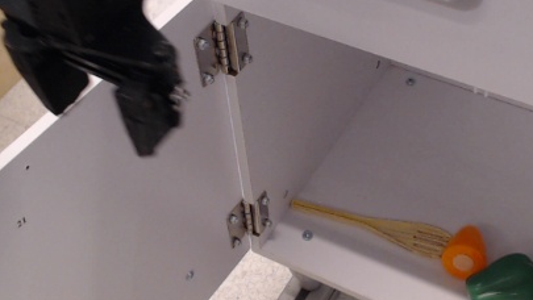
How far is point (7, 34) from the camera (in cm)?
36.0
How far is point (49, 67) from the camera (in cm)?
37.7
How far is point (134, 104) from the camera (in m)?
0.34
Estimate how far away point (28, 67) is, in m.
0.37
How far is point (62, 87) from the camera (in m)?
0.39
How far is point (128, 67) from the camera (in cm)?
34.9
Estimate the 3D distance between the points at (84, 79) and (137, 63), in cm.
8.9
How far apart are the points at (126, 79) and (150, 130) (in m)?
0.03
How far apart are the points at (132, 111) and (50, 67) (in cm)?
6.1
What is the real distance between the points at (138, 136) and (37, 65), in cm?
5.9
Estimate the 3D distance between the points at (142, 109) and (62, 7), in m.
0.05
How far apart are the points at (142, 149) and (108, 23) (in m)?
0.06
